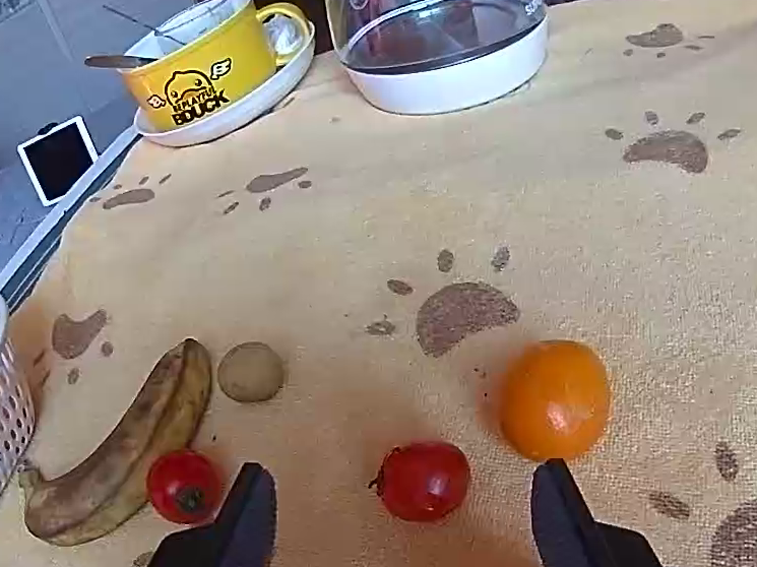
Someone wants to drag the banana to the small red tomato at [422, 482]. Do they drag it right or left in the picture? right
Is a gripper opening of 2 cm too small to fit around the small red tomato at [422, 482]? yes
